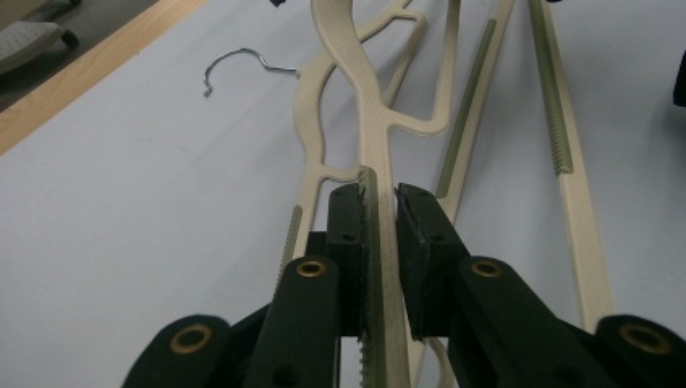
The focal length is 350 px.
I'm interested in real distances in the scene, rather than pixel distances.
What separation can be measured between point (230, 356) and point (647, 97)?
253 millimetres

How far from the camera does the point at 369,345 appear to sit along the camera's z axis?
0.267ft

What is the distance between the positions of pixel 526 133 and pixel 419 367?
0.465 ft

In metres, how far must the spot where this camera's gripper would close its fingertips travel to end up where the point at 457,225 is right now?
0.084

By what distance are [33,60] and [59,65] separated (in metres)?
0.160

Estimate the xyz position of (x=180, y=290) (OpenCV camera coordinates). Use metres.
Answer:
(-0.088, 0.052, 0.189)

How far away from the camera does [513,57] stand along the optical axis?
23.2cm

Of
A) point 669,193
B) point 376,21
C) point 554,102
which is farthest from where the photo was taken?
point 376,21

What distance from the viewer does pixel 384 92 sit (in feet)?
0.768

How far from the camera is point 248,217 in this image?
0.205 meters

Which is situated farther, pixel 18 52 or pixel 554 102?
pixel 18 52

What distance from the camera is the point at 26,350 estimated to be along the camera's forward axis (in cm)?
18.6

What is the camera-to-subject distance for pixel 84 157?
0.828 feet

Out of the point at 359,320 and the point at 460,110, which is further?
the point at 460,110

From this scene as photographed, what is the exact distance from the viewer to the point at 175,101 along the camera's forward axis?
0.876 ft

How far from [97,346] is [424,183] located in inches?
7.63

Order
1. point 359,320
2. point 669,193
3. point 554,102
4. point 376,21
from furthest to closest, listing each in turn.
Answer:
point 376,21 > point 554,102 > point 669,193 > point 359,320

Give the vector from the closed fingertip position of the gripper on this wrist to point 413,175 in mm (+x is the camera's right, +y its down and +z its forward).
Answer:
(30, -18, 87)

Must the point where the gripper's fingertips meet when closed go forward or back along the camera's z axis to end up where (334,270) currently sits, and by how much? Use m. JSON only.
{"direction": "back", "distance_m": 0.042}

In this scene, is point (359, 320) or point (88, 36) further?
point (88, 36)

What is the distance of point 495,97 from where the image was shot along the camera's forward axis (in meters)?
0.218

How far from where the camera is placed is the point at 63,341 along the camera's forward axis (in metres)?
0.185

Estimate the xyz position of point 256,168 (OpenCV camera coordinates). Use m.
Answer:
(-0.055, -0.016, 0.222)

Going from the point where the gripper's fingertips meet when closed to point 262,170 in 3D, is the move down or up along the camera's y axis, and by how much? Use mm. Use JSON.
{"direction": "up", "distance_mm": 22}

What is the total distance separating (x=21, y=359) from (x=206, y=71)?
213 mm

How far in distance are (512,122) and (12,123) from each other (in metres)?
0.419

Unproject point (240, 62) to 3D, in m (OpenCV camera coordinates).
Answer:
(-0.082, -0.104, 0.276)
